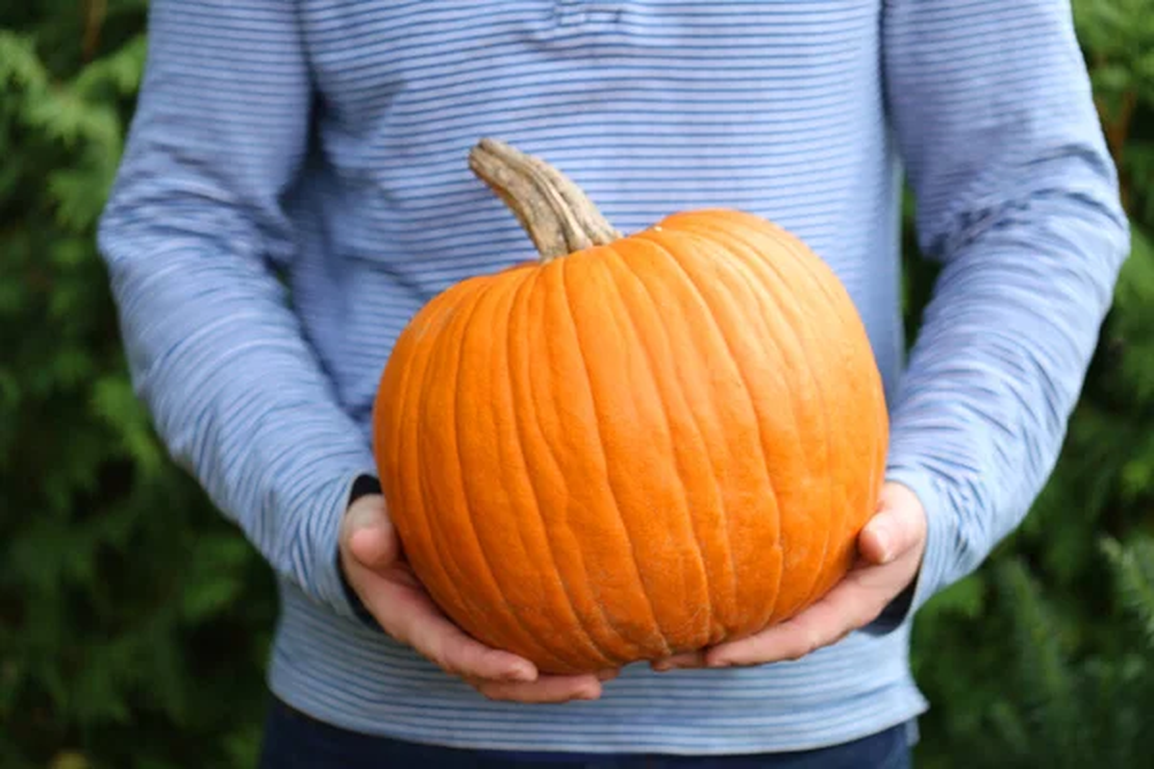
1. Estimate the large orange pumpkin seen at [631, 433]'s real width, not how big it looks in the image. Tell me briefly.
Best guess: 0.27 metres.
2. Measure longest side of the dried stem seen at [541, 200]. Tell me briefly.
It comes to about 0.09 metres.
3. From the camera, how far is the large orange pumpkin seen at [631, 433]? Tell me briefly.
It's 1.22 metres away.
